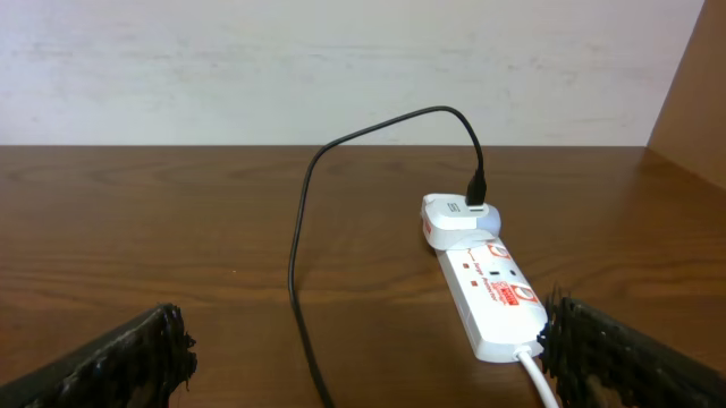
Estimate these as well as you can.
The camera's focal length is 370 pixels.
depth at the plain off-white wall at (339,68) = 554 mm
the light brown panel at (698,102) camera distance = 549 mm
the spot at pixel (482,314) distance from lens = 283 mm
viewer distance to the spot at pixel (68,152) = 579 mm
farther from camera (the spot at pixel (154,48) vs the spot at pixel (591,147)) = The spot at pixel (591,147)
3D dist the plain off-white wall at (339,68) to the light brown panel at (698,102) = 542 mm
